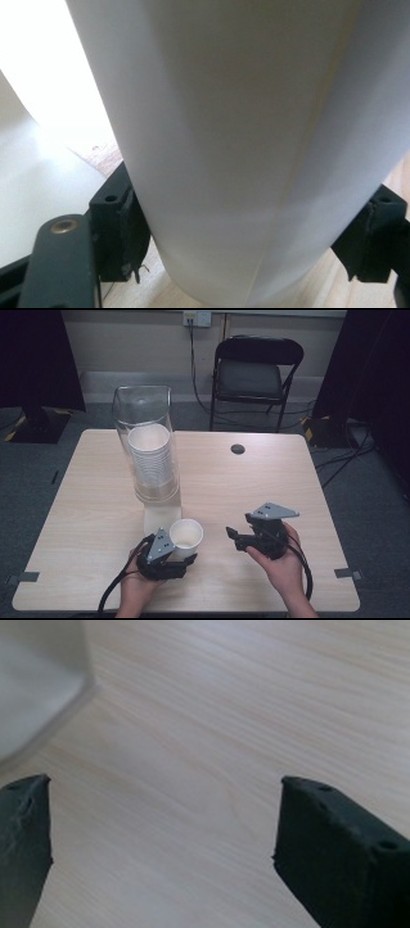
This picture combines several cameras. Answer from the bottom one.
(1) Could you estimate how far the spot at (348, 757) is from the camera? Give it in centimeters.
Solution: approx. 26.8 cm
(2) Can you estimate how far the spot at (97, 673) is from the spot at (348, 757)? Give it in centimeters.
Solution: approx. 17.9 cm
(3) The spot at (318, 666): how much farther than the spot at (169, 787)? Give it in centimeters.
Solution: approx. 7.6 cm
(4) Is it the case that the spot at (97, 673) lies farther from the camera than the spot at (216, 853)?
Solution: yep
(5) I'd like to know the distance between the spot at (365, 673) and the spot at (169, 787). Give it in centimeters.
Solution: approx. 17.1 cm
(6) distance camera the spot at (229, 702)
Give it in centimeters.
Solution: approx. 28.9 cm
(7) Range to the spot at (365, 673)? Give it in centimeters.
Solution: approx. 31.6 cm
